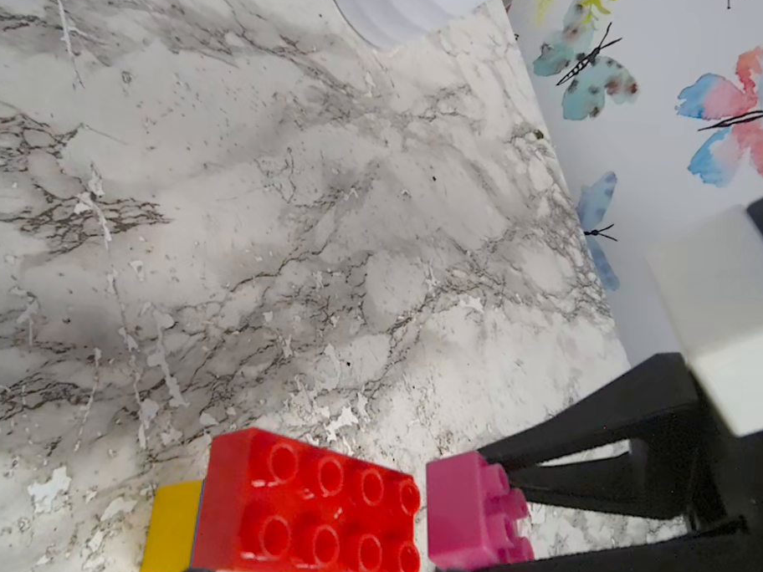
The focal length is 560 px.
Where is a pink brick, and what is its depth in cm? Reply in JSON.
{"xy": [477, 510], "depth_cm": 16.1}
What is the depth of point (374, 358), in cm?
35.7
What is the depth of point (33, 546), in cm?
20.4
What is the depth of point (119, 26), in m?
0.302
